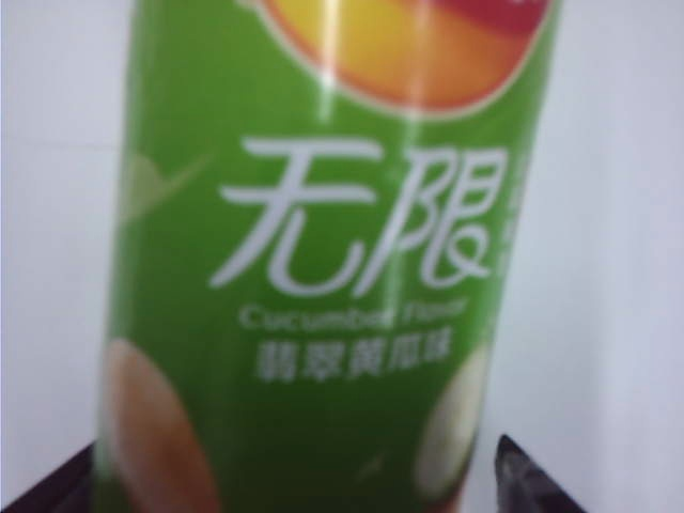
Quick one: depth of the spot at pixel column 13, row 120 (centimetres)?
12.1

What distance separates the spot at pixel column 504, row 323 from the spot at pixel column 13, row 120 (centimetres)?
13.5

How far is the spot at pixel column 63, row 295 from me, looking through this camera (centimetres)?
12.8

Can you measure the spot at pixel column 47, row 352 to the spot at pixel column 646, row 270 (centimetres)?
15.7

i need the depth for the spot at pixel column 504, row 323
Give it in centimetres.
12.6

